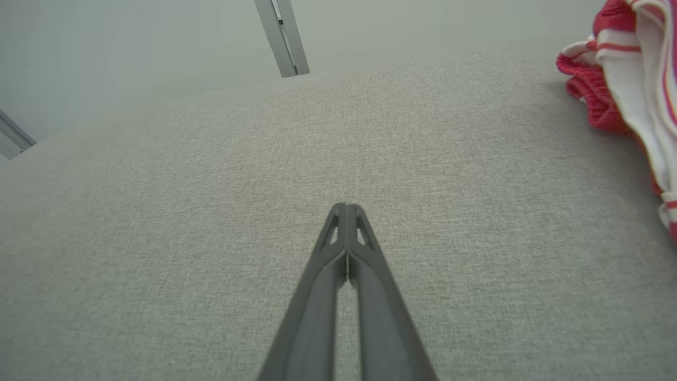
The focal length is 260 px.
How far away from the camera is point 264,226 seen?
182 millimetres

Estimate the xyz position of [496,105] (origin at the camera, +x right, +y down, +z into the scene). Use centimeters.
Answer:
(13.9, -7.5, 22.6)

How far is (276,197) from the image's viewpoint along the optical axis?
197 millimetres

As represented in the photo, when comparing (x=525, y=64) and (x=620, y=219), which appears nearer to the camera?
(x=620, y=219)

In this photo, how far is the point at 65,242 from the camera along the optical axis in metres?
0.219

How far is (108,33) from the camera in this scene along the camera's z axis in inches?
24.28

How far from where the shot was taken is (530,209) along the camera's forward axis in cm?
15.3

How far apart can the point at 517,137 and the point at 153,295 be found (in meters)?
0.279

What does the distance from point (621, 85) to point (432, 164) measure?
11.6 centimetres

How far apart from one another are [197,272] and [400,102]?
0.739 ft

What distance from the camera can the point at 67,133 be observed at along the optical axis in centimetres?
42.7

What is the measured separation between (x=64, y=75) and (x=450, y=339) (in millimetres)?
1080

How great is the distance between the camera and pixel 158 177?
25.1cm

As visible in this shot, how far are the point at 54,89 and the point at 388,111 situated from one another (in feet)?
3.371

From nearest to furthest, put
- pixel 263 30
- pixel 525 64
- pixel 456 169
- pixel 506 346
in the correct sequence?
pixel 506 346 → pixel 456 169 → pixel 525 64 → pixel 263 30

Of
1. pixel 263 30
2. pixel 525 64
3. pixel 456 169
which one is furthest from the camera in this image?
pixel 263 30

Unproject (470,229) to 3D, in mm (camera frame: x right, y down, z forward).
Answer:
(77, 23, 151)

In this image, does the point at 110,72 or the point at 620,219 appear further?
the point at 110,72

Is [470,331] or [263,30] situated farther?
[263,30]

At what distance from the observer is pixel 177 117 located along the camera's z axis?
0.353 metres

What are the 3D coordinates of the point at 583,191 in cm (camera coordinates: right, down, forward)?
(15.0, 0.1, 15.5)

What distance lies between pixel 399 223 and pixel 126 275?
19.3 centimetres

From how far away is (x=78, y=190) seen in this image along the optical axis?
272 mm
